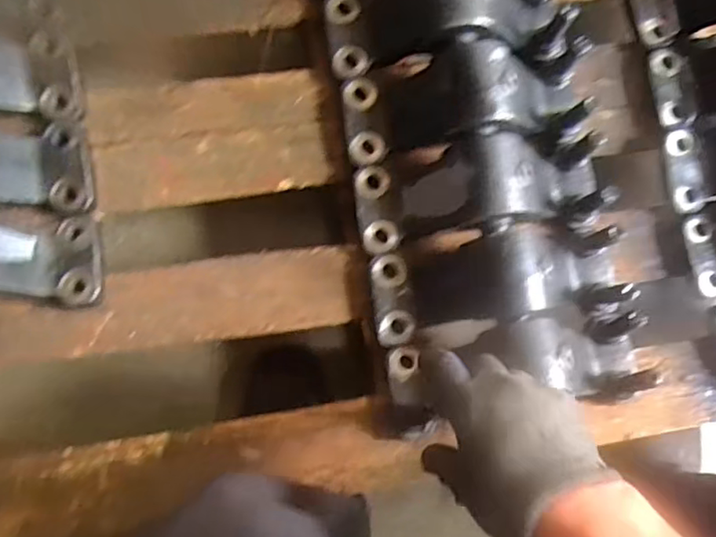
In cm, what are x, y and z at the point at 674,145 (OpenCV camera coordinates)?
(30.6, -11.9, 58.5)

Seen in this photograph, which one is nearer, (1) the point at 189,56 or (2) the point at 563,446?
(2) the point at 563,446

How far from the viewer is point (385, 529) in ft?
2.221

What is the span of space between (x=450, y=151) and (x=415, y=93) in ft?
0.244

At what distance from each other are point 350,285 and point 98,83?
30.1 centimetres

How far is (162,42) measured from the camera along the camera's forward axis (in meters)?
0.605

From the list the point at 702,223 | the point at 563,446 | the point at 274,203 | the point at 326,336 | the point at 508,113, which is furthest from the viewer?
the point at 274,203

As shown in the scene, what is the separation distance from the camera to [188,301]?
1.855 feet

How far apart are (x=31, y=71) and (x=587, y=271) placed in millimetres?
536

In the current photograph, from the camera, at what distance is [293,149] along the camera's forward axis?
23.67 inches

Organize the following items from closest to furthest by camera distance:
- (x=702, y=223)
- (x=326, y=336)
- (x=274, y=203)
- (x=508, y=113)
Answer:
(x=508, y=113) → (x=702, y=223) → (x=326, y=336) → (x=274, y=203)

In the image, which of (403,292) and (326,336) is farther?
(326,336)

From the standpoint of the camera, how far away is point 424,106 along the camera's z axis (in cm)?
57.8

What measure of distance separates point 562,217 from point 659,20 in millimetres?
225

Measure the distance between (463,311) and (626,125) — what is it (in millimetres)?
253

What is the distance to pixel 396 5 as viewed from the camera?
0.582m

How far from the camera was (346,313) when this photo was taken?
578mm

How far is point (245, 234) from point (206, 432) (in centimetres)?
28.3

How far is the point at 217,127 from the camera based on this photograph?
59.8 centimetres

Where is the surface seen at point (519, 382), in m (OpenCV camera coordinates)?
(0.101, 0.072, 0.385)

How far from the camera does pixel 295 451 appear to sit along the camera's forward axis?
0.547 meters

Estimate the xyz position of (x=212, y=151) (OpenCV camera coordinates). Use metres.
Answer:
(-0.135, -0.109, 0.594)
